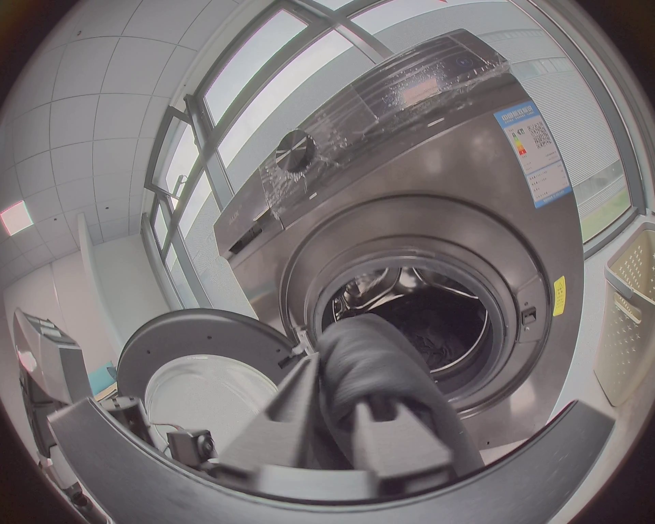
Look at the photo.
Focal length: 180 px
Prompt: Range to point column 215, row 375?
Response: Depth: 23.6 cm.

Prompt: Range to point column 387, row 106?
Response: Depth: 14.8 cm.

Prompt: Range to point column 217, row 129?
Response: Depth: 124.0 cm.

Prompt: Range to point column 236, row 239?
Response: Depth: 32.0 cm.

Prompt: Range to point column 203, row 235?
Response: Depth: 173.8 cm.

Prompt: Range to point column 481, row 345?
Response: Depth: 23.6 cm.

